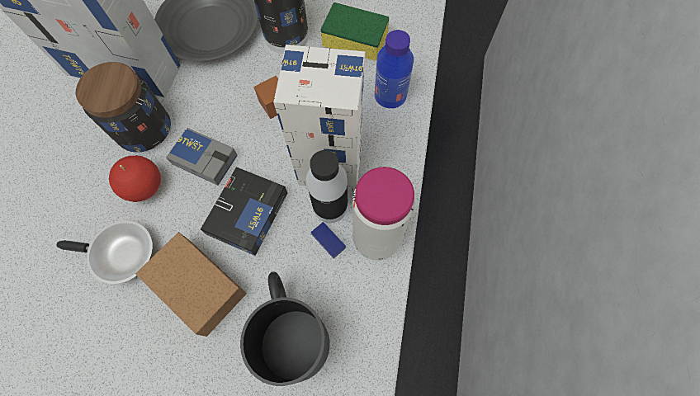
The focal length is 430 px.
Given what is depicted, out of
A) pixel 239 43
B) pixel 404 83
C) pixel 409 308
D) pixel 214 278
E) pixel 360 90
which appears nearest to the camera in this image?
pixel 360 90

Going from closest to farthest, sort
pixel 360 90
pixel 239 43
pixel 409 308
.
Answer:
pixel 360 90 → pixel 239 43 → pixel 409 308

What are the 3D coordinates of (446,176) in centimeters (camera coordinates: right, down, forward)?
(36.2, -8.2, 160.1)

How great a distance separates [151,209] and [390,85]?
0.357m

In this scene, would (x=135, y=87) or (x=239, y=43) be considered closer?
(x=135, y=87)

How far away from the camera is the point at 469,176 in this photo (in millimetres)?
1599

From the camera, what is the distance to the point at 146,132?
0.561 metres

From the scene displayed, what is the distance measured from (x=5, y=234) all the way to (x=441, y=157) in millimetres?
1349

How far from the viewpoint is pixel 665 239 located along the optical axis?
0.494 meters

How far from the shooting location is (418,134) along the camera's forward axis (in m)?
0.604

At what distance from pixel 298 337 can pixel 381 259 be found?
13.6 centimetres

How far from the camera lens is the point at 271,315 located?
48.2cm

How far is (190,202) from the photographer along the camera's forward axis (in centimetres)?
56.9

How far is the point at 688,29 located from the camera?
51.5cm

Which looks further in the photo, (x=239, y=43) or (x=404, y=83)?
(x=239, y=43)

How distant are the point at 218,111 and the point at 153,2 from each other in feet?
0.802

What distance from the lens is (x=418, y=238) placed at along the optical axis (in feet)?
4.967

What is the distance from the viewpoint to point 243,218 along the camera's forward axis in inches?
21.02

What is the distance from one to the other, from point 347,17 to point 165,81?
0.922ft

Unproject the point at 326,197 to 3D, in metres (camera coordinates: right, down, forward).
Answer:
(-0.026, 0.000, 0.473)

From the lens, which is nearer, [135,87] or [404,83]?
[135,87]

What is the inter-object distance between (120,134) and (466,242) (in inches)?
47.80

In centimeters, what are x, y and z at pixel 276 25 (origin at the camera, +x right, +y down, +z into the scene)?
(-10.2, -24.3, 60.2)
